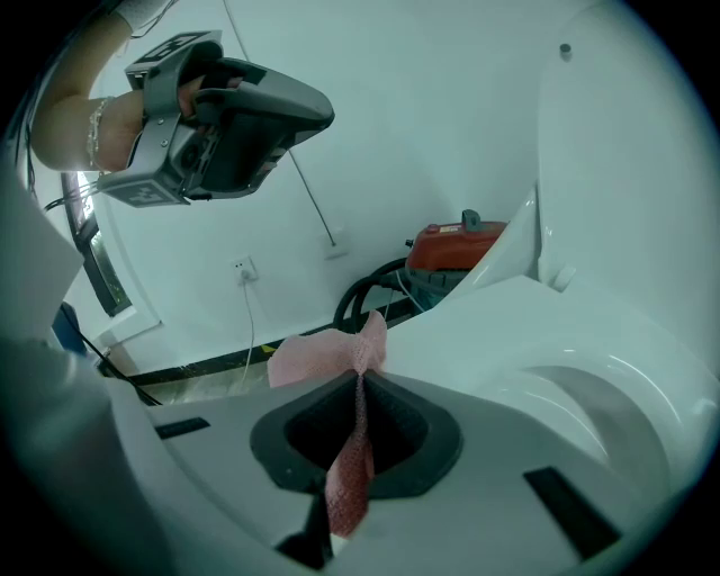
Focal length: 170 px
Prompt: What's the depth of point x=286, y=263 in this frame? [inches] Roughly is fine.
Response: 23 inches or so.

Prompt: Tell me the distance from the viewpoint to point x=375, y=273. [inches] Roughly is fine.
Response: Roughly 27 inches.

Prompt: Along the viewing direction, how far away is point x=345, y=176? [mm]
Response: I'd say 527 millimeters.

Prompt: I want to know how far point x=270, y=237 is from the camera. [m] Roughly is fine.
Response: About 0.54 meters.

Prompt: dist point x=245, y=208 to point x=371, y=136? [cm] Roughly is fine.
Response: Around 50 centimeters, point to point.

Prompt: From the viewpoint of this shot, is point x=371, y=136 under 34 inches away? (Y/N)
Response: Y

